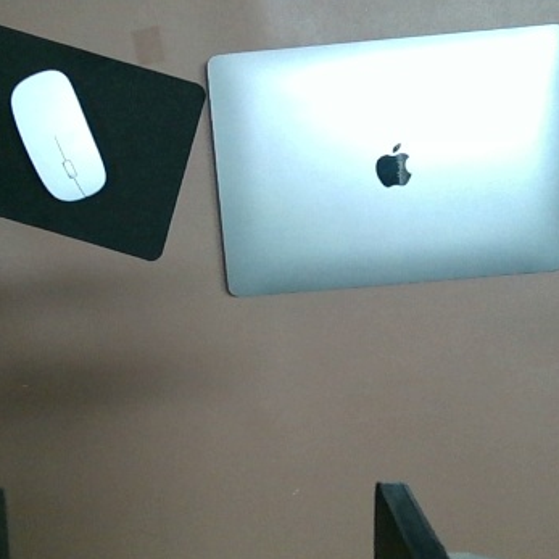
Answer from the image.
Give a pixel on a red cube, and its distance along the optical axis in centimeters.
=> I can't see the red cube here.
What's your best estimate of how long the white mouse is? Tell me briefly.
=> It comes to about 11.1cm.
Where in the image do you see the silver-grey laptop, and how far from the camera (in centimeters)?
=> (390,160), 54.1cm
